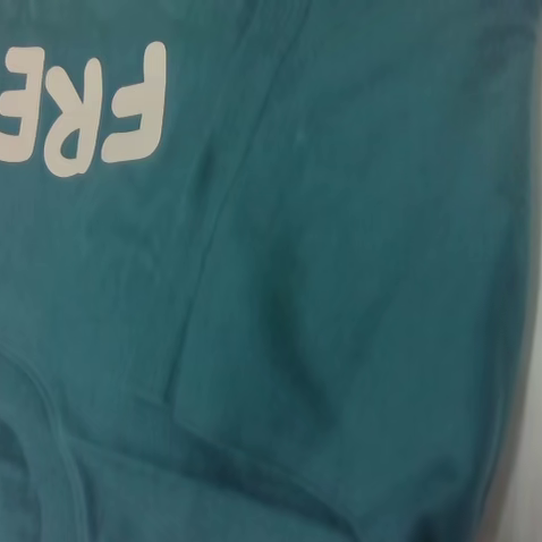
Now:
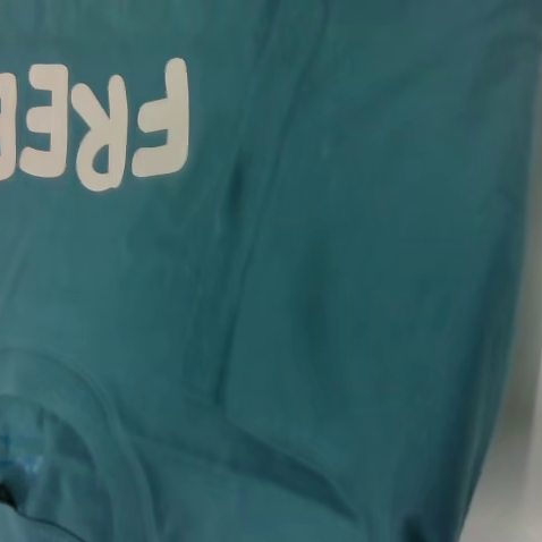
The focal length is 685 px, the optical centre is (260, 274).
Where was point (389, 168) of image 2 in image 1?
[408, 443]
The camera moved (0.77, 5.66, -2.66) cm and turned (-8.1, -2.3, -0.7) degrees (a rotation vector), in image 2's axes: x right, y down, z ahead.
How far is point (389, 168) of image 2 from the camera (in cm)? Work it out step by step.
Same point in image 1: (408, 443)
Lens distortion: small
Without the rotation = (408, 443) rotated by (8.1, 2.3, 0.7) degrees = (432, 346)
Parallax in y = 346 - 168 = 178 px
Pixels from centre = 346 - 274 = 72 px
Depth = (focal length × move down - pixels from centre × move ahead) / parallax = (685 × 5.66 - 72 × (-2.66)) / 178 = (3877.1 - (-191.52)) / 178 = 4068.62 / 178 = 22.9 cm
